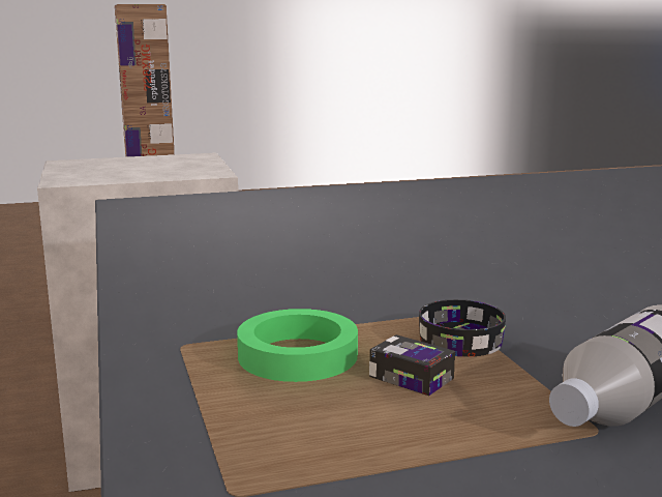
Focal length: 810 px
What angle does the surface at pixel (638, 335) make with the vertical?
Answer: 74 degrees.
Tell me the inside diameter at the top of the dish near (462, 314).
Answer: 7 cm.
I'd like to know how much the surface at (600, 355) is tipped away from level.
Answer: 32 degrees.
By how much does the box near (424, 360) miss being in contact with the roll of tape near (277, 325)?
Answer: 2 cm.
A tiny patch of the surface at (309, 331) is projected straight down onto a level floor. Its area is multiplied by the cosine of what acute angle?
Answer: 90 degrees.
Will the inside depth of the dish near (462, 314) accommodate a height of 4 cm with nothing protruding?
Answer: No.
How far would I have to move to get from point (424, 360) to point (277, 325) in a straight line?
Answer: 16 cm.
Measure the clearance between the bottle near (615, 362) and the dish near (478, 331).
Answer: 9 cm.
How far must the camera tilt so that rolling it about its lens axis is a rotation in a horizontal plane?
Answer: 74 degrees.
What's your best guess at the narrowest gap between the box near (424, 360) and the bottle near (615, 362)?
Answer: 9 cm.
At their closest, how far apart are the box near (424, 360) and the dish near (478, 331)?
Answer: 4 cm.
